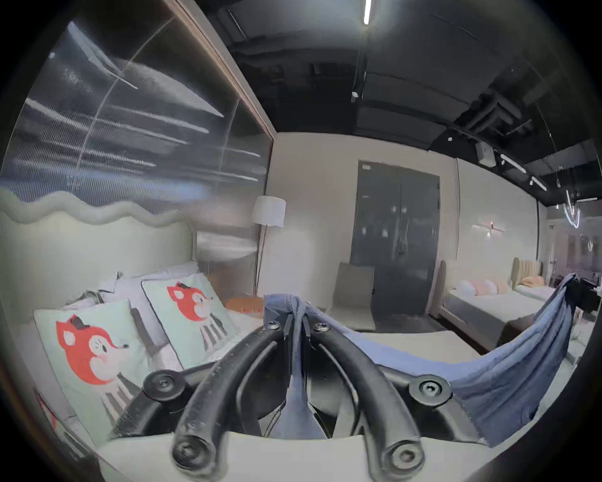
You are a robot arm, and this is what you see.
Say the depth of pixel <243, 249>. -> 2.18 meters
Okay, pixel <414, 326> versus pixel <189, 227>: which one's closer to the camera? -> Pixel <189, 227>
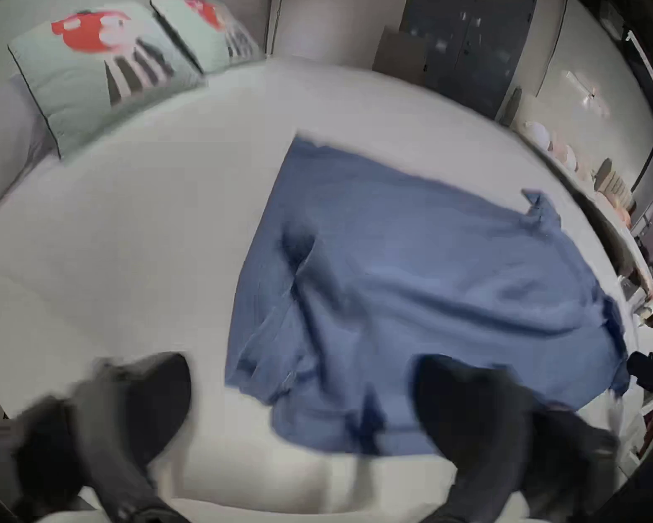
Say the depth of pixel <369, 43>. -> 1.72 meters
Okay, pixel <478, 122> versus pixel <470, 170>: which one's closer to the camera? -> Pixel <470, 170>
